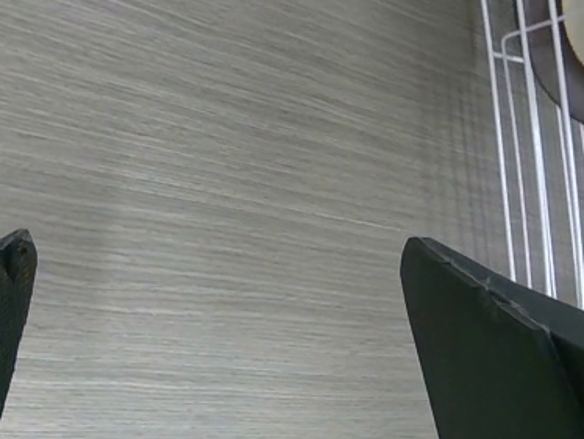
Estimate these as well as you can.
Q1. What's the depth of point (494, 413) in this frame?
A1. 10.7cm.

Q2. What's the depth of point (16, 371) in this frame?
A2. 27.2cm.

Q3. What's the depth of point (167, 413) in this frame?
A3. 31.1cm.

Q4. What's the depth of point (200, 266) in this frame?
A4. 32.9cm.

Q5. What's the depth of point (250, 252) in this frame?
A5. 34.7cm.

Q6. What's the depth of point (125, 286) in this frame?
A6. 30.4cm.

